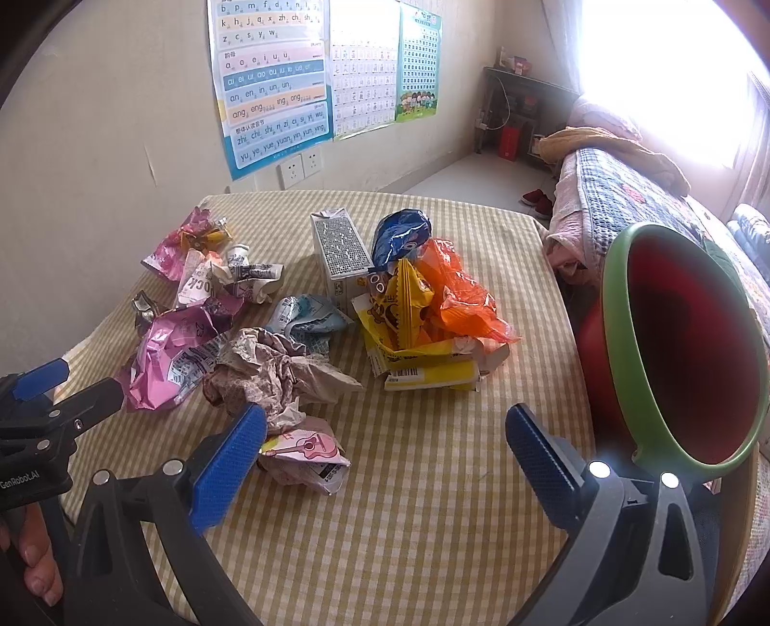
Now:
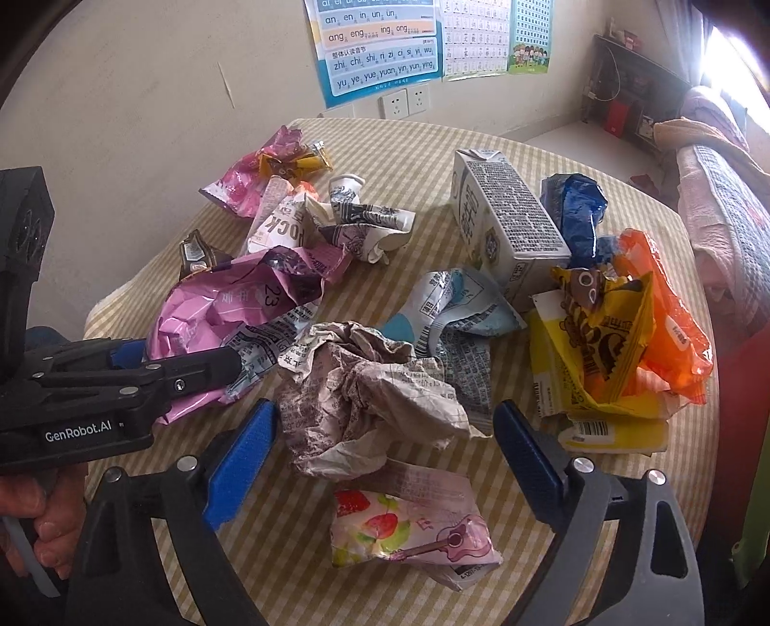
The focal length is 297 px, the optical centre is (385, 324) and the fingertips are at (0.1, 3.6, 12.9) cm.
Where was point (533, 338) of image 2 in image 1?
[360, 328]
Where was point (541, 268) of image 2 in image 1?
[352, 282]
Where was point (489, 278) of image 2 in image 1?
[327, 297]
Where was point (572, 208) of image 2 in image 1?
[385, 237]
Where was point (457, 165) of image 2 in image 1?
[312, 224]
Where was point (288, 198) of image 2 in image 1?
[201, 264]
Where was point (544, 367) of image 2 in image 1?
[370, 344]
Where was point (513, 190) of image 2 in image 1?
[342, 235]
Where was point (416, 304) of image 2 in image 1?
[275, 318]
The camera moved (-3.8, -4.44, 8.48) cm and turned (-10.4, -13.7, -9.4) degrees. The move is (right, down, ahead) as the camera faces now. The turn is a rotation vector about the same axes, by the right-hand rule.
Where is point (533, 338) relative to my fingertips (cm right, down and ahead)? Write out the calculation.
In image 1: (360, 328)
Lens distortion: too large to triangulate
Depth ≈ 14.5 cm
Right of the camera ≈ 7.9 cm
Down from the camera ≈ 0.7 cm
Offset = (right, down, depth) - fingertips = (7.9, 0.7, 14.5) - (0.1, 3.6, 12.9) = (7.8, -2.9, 1.6) cm
If I closed now, would that point be between the fingertips? no
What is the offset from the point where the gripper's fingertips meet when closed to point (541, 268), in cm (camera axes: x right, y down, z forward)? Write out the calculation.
In image 1: (352, 282)
Lens distortion: too large to triangulate
Depth ≈ 13.1 cm
Right of the camera ≈ 7.8 cm
Down from the camera ≈ -2.8 cm
Offset = (right, down, depth) - fingertips = (7.8, -2.8, 13.1) - (0.1, 3.6, 12.9) = (7.7, -6.4, 0.2) cm
If I closed now, would that point be between the fingertips? no
